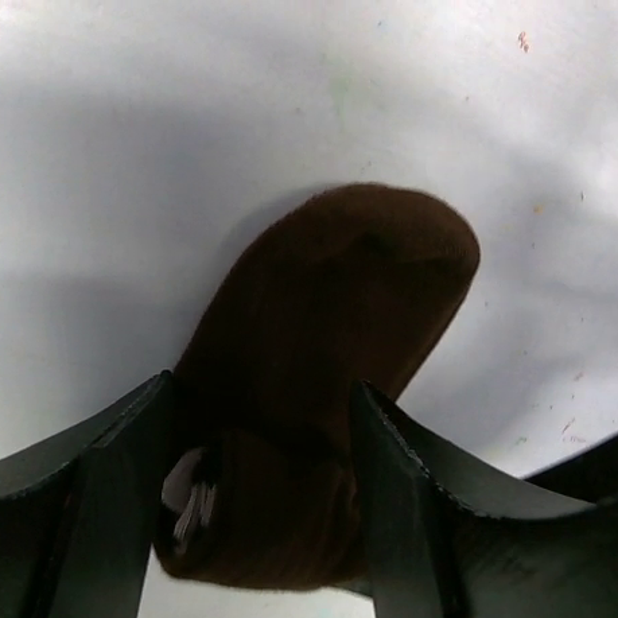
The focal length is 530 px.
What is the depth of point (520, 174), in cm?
17.8
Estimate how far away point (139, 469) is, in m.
0.114
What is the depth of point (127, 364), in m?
0.147
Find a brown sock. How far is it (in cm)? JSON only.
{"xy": [348, 290], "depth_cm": 15.7}
